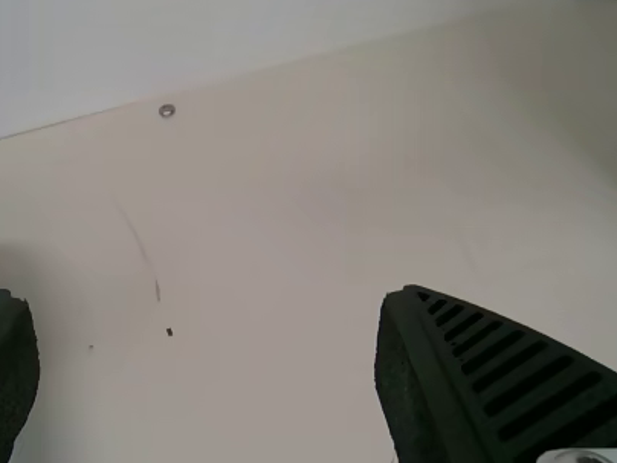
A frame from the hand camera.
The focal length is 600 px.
| estimated depth of the point at <165, 37> | 18.7 inches. |
| estimated depth of the point at <608, 443> | 3.1 inches. |
| estimated depth of the point at <549, 347> | 3.8 inches. |
| estimated depth of the point at <452, 420> | 3.4 inches. |
| estimated depth of the point at <242, 375> | 16.0 inches. |
| estimated depth of the point at <573, 190> | 19.1 inches. |
